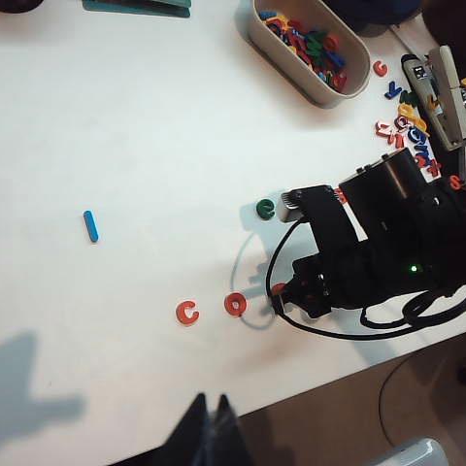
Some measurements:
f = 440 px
Robot, how far forward along the tool axis is the blue bar at pixel x=88, y=218 from your fingertips? (Unit: inches) Round it. 13 inches
Could you tell me how far to the left or right the blue bar at pixel x=88, y=218 is from the fingers? (Unit: inches) Round it. left by 6 inches
